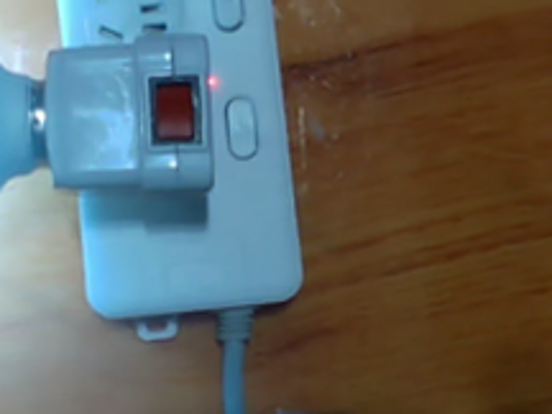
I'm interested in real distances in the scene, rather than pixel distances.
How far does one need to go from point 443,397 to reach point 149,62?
17.1 cm

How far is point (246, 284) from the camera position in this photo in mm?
371

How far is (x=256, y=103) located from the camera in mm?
375

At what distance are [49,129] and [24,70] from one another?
0.302 feet

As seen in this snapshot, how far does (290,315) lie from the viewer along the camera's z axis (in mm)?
406

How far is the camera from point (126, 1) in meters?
0.370

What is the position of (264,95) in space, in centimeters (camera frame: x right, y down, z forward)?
(-0.4, -3.6, 37.6)

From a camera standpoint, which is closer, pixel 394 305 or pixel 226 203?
pixel 226 203

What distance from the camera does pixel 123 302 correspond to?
36.6 centimetres

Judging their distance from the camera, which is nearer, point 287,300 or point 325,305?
point 287,300

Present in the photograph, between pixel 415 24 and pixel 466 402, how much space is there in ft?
0.434

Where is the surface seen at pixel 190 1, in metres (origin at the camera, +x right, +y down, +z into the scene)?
(-0.027, -0.067, 0.373)

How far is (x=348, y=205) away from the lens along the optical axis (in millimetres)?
410

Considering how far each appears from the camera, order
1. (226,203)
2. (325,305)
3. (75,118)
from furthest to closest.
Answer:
(325,305)
(226,203)
(75,118)

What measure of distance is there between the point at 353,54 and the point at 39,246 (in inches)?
5.09

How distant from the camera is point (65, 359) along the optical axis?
0.395 meters

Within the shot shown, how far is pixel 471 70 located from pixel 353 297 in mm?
90

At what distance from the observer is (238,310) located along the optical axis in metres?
0.382

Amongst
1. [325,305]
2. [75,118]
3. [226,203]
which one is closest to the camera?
[75,118]

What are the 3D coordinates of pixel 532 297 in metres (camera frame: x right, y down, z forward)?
(0.087, 0.031, 0.416)

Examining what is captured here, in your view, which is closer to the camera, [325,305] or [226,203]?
[226,203]

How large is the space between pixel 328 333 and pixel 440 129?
82 mm

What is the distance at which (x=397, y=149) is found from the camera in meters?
0.413
